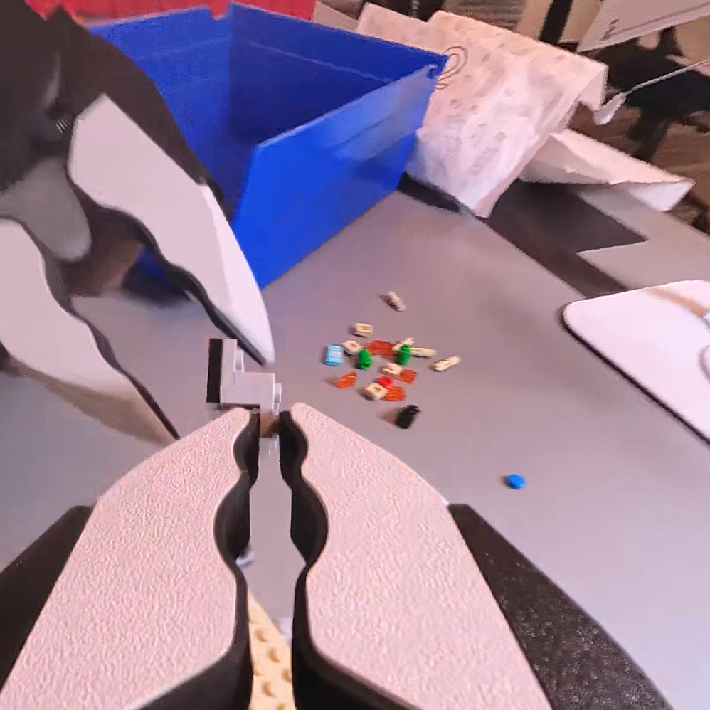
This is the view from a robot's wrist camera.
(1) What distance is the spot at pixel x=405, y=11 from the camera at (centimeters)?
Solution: 364.2 cm
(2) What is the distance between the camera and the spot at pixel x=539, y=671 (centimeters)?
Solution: 6.8 cm
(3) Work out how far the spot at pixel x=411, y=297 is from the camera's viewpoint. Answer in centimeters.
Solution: 41.5 cm
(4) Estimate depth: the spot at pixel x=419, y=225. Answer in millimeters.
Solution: 510 mm
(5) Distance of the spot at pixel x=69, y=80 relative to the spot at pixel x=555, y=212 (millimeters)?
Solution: 476 mm
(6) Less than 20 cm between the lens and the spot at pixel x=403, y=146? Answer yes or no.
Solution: no
